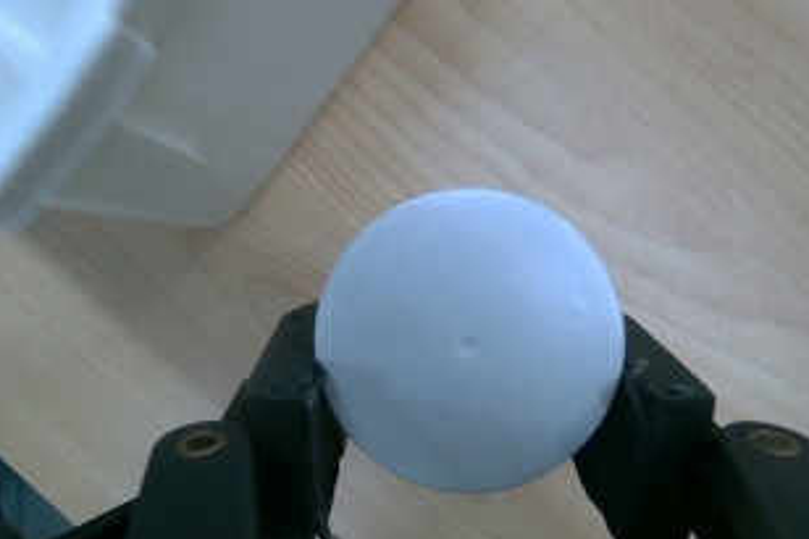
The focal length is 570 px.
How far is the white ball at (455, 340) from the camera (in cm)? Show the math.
Physical span ≈ 4.4 cm
Edges: (316, 340), (623, 340)
Span in pixels = 623 − 316 = 307 px
Distance from the camera = focal length × physical span / span in pixels = 570 × 4.4 / 307 = 8.2 cm
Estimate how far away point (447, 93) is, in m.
0.208
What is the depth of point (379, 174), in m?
0.212
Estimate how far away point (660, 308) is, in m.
0.207
